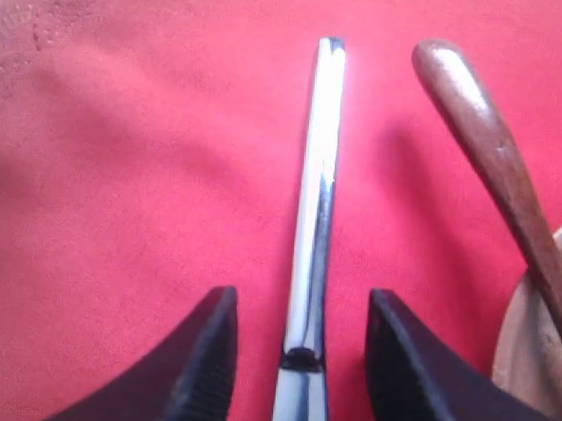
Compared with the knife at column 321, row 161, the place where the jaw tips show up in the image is lower.
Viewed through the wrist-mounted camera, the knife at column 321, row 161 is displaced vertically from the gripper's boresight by 3.2 cm up.
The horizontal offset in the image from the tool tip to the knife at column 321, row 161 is 0.4 cm right.
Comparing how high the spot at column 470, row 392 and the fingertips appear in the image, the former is lower.
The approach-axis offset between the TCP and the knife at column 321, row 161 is 3.7 cm.
